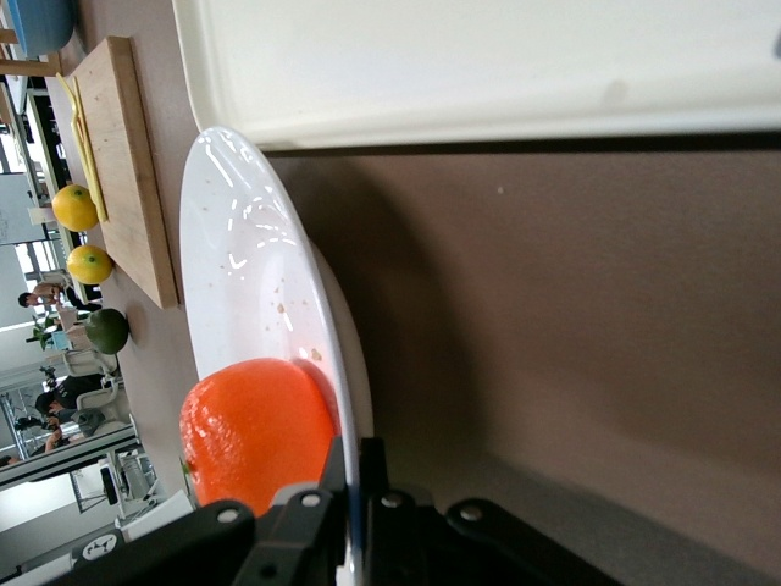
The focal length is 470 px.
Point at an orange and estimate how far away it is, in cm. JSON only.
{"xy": [256, 426], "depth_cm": 18.1}
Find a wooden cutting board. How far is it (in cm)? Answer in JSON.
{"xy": [134, 231], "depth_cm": 47.3}
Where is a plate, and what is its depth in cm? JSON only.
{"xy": [264, 298], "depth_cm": 24.7}
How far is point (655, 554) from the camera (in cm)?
11.4
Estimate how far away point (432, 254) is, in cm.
15.2
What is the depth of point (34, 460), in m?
1.157
